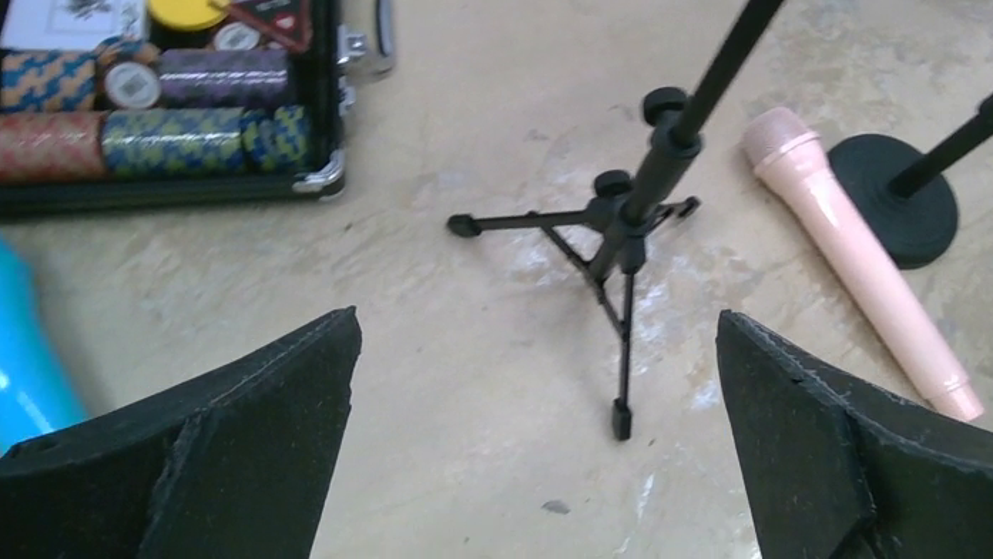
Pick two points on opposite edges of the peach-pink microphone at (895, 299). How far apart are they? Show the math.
Real span ≈ 23.3 cm
Opposite edges: (758, 116), (980, 413)
Apparent span = √((980 - 758)² + (413 - 116)²) = 371 px
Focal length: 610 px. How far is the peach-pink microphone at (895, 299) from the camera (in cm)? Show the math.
Depth = focal length × real span / apparent span = 610 × 23.3 / 371 = 38.3 cm
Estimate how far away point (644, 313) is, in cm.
38.9
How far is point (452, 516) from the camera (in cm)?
31.7
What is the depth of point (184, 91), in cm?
35.2
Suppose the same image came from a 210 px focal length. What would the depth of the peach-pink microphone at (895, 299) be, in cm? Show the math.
Depth = focal length × real span / apparent span = 210 × 23.3 / 371 = 13.2 cm
